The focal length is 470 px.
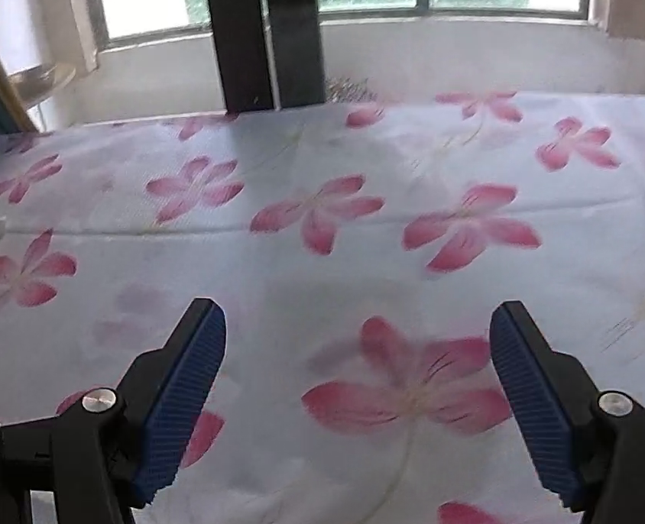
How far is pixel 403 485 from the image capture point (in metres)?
0.21

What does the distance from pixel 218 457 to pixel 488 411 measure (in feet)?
0.46

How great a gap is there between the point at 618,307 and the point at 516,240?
0.300 feet

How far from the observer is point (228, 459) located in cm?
22.8

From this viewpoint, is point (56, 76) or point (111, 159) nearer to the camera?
point (111, 159)

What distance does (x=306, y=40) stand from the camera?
53.6 centimetres

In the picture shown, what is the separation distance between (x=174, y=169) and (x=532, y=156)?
347 millimetres

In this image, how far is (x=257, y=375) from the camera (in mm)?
268

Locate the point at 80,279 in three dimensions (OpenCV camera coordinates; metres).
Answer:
(-0.194, 0.019, 0.346)

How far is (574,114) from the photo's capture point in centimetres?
44.0

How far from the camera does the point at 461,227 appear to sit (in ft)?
1.11

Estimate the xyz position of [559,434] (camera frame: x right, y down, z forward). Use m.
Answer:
(0.041, 0.032, 0.073)

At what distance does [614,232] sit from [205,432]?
0.986 ft

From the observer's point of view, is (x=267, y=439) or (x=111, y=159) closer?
(x=267, y=439)

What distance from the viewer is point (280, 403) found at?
0.824 feet

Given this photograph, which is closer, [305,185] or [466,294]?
[466,294]

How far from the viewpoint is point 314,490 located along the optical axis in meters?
0.21
